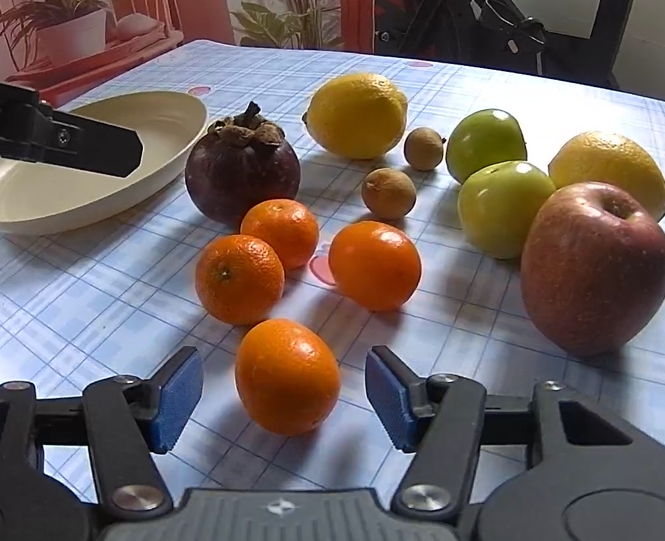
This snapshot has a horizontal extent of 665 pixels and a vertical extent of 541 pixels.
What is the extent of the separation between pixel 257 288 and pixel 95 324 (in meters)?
0.080

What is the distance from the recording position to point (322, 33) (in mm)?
1003

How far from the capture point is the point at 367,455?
147mm

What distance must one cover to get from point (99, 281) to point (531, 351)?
0.194m

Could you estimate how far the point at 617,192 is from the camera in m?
0.157

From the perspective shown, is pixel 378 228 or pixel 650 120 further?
pixel 650 120

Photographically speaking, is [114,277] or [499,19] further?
[499,19]

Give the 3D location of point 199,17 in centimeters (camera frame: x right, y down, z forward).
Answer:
(-24.3, -47.6, 82.5)

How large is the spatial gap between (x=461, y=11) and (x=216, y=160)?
3.170 feet

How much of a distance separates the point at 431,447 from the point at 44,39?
0.885 meters

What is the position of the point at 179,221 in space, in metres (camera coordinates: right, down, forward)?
(-0.081, -0.026, 0.255)

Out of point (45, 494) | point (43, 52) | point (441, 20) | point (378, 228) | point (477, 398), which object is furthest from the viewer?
point (441, 20)

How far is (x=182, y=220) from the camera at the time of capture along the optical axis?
25.4 centimetres

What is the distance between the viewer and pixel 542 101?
355 millimetres

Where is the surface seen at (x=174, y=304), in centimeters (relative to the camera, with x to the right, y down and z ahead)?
(-6.8, 1.5, 20.6)

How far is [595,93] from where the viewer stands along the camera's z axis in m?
0.368

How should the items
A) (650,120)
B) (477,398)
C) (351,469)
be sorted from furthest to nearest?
(650,120) → (351,469) → (477,398)

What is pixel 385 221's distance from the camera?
240 mm

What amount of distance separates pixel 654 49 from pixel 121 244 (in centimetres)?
115.0

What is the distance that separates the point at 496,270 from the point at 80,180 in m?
0.261

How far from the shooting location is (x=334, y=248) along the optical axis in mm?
192

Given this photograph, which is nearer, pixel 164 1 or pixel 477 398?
pixel 477 398

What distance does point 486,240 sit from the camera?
0.198m
